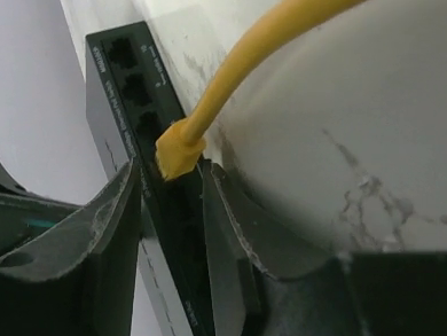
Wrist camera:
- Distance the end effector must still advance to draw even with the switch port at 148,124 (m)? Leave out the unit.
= 0.022
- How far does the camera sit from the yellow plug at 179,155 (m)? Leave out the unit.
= 0.139
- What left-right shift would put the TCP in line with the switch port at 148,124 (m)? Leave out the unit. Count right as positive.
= -0.008
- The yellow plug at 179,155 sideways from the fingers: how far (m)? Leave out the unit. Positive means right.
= +0.003
